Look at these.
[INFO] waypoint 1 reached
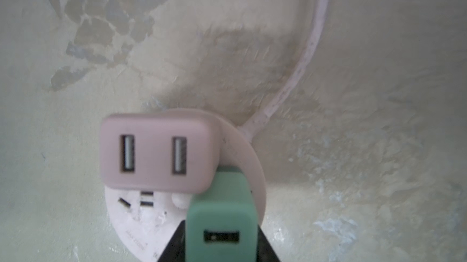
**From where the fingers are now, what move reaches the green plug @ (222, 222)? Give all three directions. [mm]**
right 2; up 33; back 19

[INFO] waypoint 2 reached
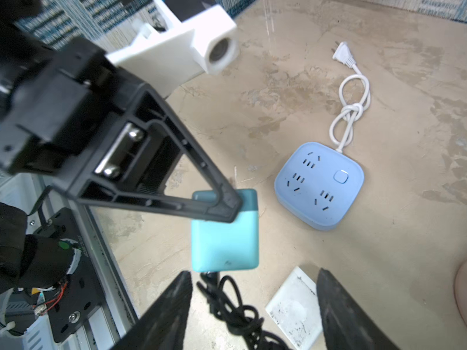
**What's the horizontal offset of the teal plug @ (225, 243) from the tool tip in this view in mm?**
left 16

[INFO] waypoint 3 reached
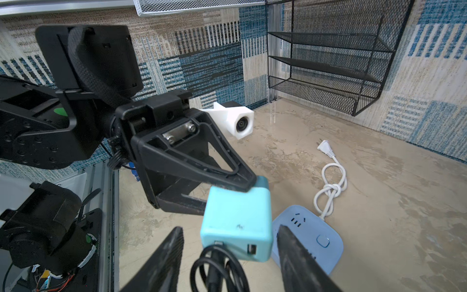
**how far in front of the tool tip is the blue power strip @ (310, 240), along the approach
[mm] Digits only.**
103

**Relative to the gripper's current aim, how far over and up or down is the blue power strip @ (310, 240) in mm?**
right 127; down 153

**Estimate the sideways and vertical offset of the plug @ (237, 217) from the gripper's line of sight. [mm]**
right 5; up 11

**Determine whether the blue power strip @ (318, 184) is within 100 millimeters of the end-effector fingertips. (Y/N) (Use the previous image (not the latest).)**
N.

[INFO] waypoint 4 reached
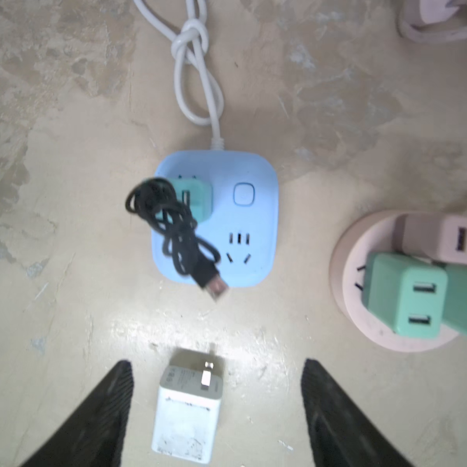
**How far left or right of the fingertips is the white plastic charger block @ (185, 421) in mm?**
left 25

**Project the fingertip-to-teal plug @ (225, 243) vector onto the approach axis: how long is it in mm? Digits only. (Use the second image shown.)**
24

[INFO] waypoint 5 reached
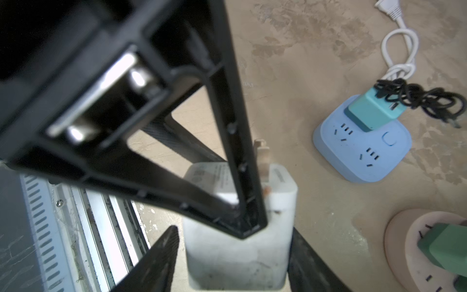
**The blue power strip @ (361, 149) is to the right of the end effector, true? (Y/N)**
Y.

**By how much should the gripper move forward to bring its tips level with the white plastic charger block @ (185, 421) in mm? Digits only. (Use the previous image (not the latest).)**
67

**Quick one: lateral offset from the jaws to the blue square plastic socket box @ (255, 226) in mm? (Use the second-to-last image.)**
right 31

